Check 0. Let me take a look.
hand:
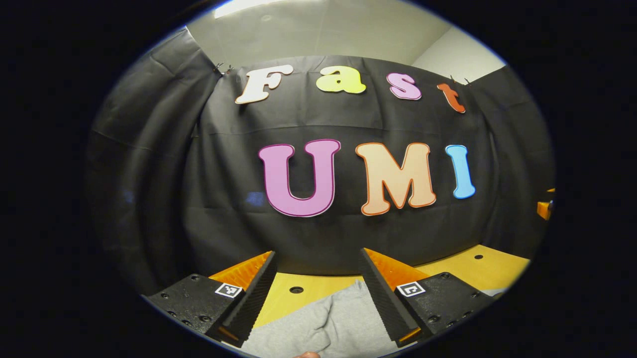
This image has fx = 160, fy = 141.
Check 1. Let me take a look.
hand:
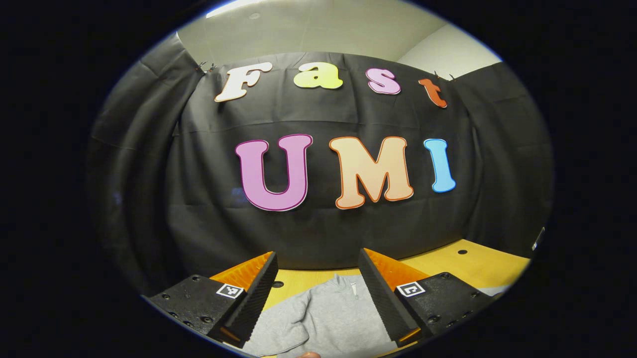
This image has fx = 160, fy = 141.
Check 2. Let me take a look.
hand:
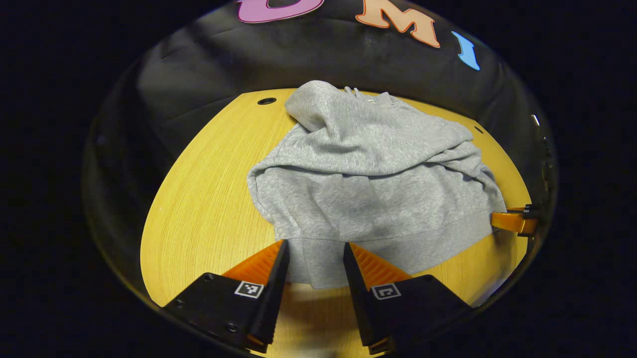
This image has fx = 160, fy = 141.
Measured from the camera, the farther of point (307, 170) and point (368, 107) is point (368, 107).
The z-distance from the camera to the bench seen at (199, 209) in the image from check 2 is 16.4 cm.
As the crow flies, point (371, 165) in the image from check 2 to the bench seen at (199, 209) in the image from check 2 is 22.8 cm.
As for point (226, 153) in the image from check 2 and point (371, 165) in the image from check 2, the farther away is point (226, 153) in the image from check 2.
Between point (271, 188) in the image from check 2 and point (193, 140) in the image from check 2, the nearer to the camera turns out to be point (271, 188) in the image from check 2.
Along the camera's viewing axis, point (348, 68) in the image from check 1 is 63.5 cm out.
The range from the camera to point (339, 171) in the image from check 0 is 57.3 cm.
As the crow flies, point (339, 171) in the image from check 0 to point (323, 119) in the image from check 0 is 25.0 cm.
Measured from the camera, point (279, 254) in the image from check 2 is 11.1 cm away.
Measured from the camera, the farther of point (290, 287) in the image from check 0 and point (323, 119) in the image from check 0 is point (323, 119) in the image from check 0.
